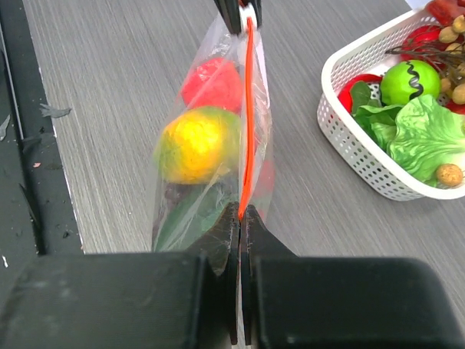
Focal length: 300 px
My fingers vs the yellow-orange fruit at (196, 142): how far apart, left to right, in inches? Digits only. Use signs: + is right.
-1.5
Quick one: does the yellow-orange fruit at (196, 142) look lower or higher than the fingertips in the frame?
higher
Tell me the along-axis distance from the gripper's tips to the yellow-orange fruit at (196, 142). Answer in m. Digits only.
0.088
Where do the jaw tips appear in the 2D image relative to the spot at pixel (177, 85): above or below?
below
